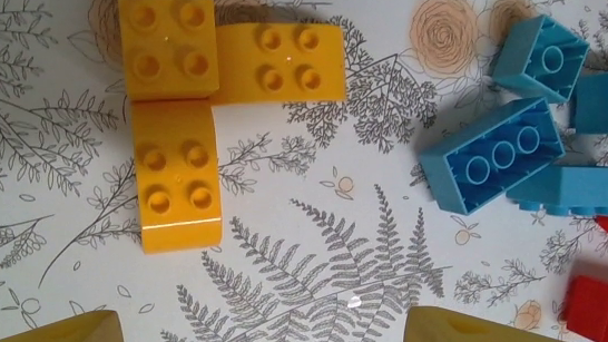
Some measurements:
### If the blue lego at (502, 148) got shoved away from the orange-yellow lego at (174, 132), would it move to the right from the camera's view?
yes

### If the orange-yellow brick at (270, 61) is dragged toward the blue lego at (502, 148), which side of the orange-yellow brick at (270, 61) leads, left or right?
right

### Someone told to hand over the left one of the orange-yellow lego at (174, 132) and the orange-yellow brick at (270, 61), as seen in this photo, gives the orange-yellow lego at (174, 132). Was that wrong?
no

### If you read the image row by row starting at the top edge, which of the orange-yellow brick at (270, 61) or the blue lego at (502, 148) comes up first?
the orange-yellow brick

